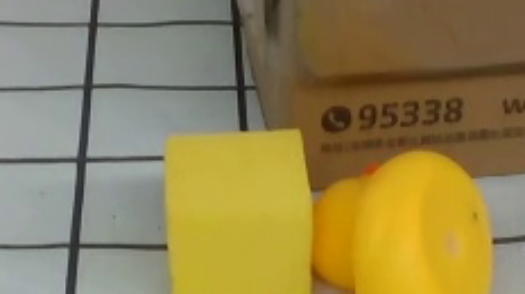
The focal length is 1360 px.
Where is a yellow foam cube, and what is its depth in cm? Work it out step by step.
Location: (238, 186)
Edge pixels: (169, 230), (311, 223)
Apparent size = sqrt((311 - 169)**2 + (230 - 223)**2) = 142 px
Physical size ~ 3.5 cm
Depth = focal length * physical size / apparent size = 1360 * 3.5 / 142 = 33.5 cm
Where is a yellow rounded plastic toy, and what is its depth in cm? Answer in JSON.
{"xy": [403, 231], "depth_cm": 31.9}
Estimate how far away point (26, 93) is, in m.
0.428
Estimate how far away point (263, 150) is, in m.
0.344
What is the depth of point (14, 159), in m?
0.401
